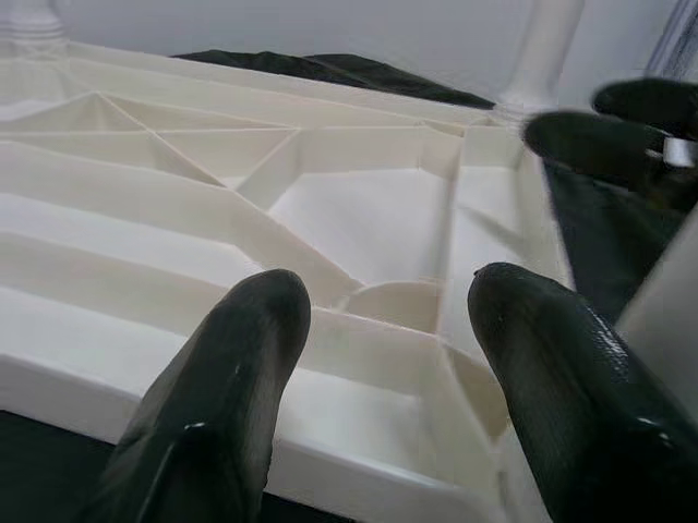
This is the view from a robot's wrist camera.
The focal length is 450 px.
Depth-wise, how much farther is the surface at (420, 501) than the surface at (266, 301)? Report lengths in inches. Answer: The surface at (420, 501) sits deeper in the scene than the surface at (266, 301), by 0.9 in.
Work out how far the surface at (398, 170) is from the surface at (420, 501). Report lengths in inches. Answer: distance from the surface at (398, 170) to the surface at (420, 501) is roughly 9.5 in
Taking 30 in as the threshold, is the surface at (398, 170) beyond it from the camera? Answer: No
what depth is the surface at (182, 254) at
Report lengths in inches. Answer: Looking through the camera, the surface at (182, 254) is about 7.2 in away.
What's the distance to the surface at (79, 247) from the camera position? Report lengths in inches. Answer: The distance between the lens and the surface at (79, 247) is 5.8 in.
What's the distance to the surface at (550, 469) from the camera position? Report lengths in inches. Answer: Judging by eye, the surface at (550, 469) is 2.7 in from the camera.
